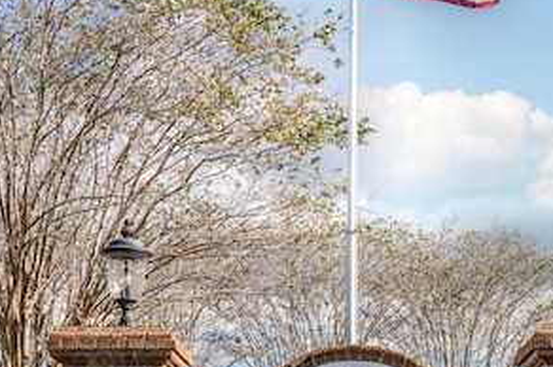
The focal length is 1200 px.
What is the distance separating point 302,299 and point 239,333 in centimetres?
281

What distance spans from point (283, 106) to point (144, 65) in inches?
86.3

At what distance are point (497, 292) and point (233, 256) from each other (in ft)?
49.9

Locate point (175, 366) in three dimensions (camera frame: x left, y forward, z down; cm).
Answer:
(97, 1146, 175)

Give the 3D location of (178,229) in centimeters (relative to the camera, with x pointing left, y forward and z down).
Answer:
(149, 1846, 72)

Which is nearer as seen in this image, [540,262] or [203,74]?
[203,74]

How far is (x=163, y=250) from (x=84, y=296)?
1.58m

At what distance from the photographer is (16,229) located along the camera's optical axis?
16684 mm

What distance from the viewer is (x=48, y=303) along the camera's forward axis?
17.5 meters

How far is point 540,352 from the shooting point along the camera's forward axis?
10.8 meters

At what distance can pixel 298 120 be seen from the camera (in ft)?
59.3

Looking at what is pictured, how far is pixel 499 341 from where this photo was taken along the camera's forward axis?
107ft

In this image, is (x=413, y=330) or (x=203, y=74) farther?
(x=413, y=330)

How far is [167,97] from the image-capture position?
1735 cm

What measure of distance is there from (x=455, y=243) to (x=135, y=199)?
16.5m

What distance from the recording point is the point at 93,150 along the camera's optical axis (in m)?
17.6

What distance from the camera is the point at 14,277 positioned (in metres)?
16.6

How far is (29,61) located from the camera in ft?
54.2

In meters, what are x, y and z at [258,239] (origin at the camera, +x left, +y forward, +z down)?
(0.28, 18.90, 0.88)

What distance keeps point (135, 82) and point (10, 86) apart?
1.73m
